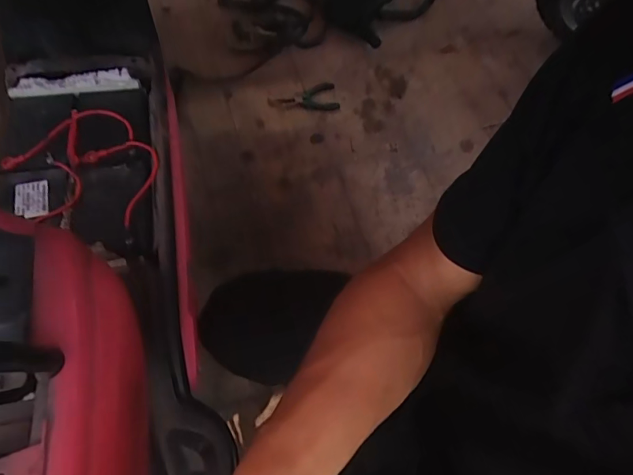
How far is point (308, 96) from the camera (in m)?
1.11
